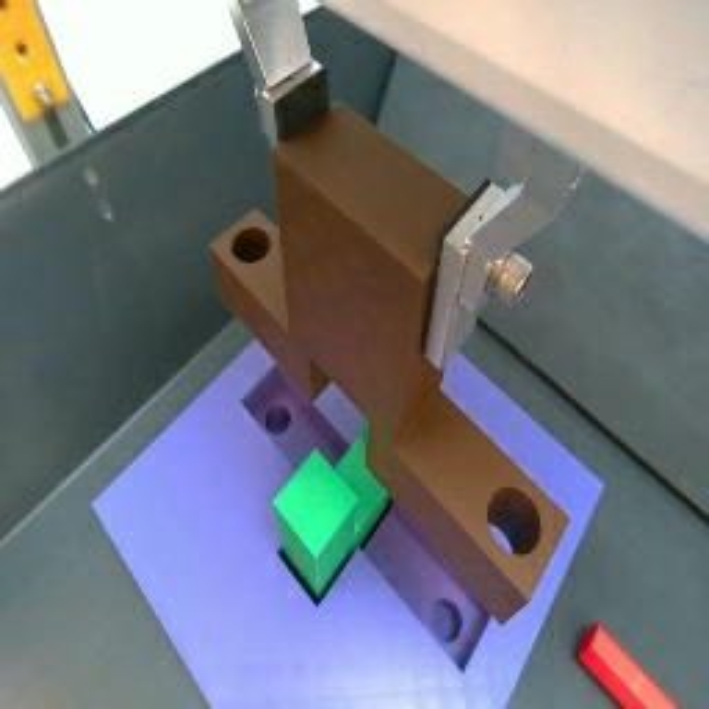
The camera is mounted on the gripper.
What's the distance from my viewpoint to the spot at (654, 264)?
32.8 centimetres
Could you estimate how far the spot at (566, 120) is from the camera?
6.8 centimetres
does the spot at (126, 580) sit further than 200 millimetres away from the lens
Yes
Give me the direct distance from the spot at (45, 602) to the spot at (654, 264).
47.1 centimetres
